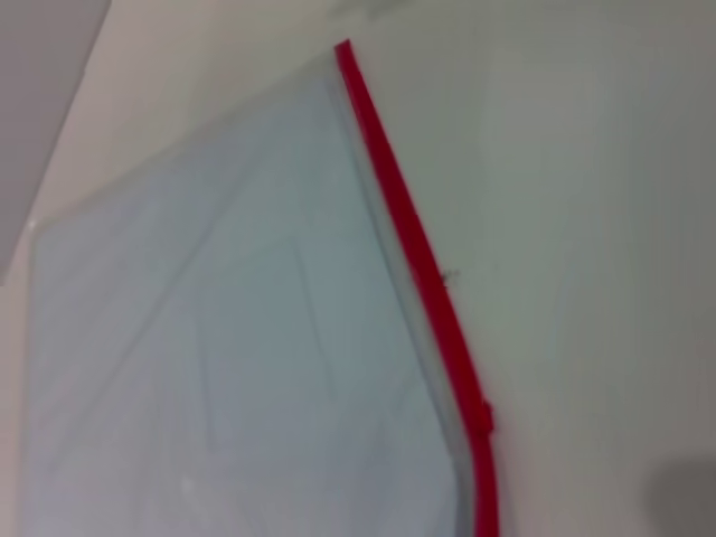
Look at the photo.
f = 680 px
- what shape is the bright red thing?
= it's a long, narrow strip with a slight bend.
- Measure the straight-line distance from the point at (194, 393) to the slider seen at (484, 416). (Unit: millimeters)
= 153
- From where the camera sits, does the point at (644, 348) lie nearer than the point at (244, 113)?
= yes
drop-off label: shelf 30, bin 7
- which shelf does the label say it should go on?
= shelf 30
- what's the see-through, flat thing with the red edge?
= a clear plastic zip pouch
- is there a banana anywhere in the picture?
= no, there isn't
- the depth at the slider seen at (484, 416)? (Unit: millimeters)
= 262
